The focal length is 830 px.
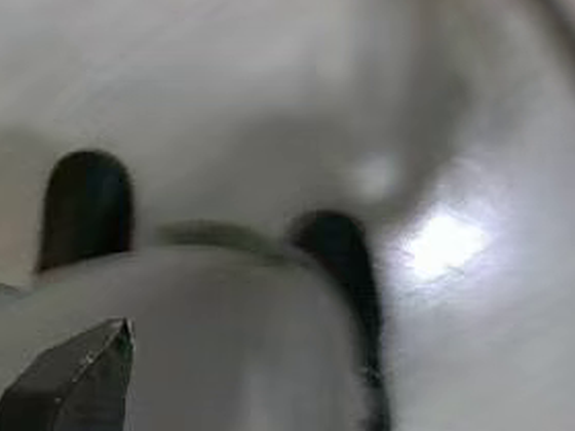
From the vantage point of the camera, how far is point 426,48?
0.613m

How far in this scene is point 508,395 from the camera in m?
0.620

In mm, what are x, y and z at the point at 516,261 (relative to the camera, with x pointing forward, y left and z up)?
(611, -169, -34)

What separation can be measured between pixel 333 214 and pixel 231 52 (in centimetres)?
14.5

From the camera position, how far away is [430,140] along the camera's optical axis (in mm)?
619

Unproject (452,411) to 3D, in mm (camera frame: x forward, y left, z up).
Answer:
(630, -126, -150)

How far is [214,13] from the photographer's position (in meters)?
0.635

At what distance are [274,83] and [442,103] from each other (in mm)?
127

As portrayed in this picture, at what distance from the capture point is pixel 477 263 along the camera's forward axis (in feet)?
2.020

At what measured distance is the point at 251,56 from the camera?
63.3cm

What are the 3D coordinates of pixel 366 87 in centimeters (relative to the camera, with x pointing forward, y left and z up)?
(62.0, -5.8, 9.5)

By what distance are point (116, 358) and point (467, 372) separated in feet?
1.804

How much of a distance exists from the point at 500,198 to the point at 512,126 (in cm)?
5.3

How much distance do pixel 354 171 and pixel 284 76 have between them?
3.48 inches

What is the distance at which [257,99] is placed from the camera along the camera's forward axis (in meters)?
0.635

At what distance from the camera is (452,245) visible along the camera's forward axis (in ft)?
2.032

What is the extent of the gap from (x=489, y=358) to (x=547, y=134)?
17.1 cm

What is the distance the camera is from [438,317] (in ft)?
2.050
